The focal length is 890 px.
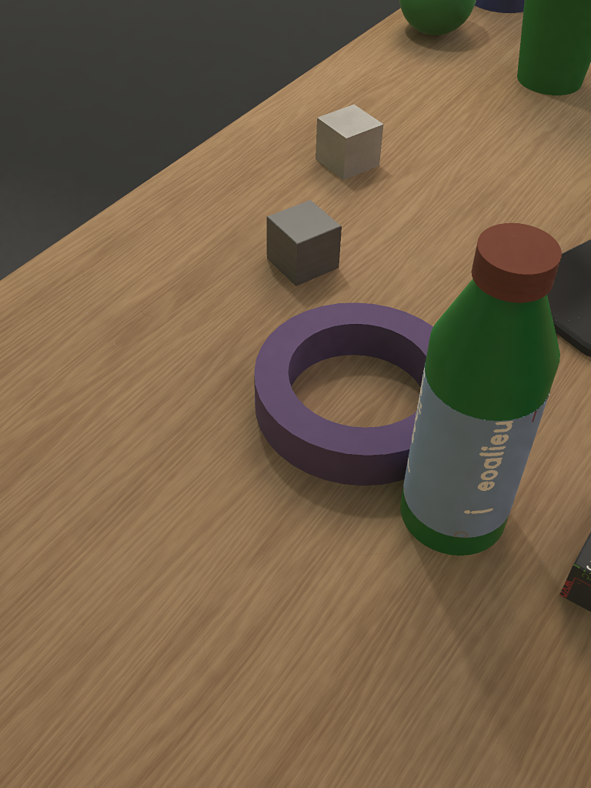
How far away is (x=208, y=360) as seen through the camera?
50.5cm

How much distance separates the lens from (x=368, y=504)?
439mm

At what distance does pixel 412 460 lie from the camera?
40.1 centimetres

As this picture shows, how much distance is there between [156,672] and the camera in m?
0.377

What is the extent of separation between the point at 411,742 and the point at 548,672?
69mm

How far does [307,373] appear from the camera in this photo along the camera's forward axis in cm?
50.0

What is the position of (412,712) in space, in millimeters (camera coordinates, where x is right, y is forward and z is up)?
(48, 367, -131)

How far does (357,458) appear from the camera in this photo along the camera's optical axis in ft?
1.415

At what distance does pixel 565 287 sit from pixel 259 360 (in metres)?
0.202

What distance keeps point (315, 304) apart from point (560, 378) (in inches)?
5.87

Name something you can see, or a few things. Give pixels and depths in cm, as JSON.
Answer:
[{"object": "block", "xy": [303, 242], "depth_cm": 53.0}]

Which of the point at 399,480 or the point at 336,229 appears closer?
the point at 399,480

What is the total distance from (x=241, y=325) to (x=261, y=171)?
0.163 meters

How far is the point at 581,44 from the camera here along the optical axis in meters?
0.687

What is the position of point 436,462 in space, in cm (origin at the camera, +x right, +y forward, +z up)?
(6.0, 38.1, -2.9)

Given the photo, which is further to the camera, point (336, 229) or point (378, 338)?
point (336, 229)

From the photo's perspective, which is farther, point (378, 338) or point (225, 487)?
point (378, 338)

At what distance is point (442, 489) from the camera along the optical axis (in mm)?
389
